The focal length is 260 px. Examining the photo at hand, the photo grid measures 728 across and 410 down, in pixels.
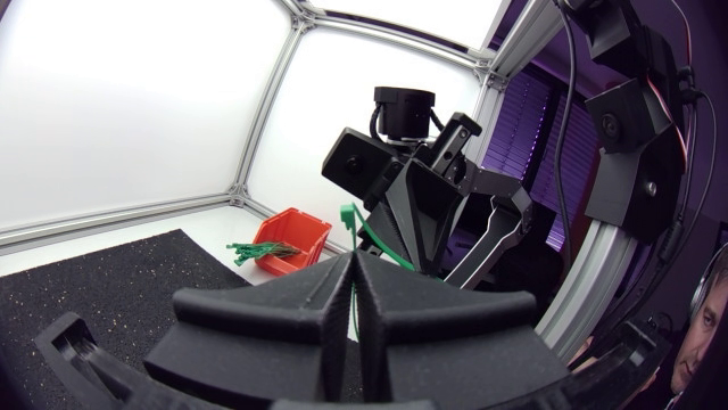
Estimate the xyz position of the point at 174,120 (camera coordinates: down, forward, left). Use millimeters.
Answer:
(-179, 565, 486)

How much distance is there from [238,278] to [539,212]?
193.8cm

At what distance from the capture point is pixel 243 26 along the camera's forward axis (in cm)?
63.1

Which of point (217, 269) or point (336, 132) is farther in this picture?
point (336, 132)

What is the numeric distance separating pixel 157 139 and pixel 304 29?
646 millimetres

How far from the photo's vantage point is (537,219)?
5.068 ft

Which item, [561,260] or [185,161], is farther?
[561,260]

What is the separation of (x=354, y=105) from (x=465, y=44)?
41.5 cm

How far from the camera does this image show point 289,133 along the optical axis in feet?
2.933

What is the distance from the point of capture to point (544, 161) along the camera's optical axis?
201.5cm

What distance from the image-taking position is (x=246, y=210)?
36.28 inches

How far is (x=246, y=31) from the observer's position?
650 mm

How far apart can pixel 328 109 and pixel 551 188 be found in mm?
2387

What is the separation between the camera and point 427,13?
1.865ft

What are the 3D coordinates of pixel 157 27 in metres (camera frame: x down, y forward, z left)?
(-0.362, 0.378, 0.448)

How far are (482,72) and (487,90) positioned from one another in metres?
0.062

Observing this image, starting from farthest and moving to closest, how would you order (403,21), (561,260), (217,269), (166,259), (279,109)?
(561,260) → (279,109) → (403,21) → (217,269) → (166,259)

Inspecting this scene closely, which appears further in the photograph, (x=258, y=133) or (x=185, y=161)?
(x=258, y=133)

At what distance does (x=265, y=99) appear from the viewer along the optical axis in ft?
2.872

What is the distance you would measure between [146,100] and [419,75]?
79.7 cm

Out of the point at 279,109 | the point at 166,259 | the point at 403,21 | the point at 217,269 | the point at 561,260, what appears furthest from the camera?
the point at 561,260

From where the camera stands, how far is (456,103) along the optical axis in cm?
74.8

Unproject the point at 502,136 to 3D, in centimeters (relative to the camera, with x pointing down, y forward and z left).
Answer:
(-49.0, 220.7, -146.4)
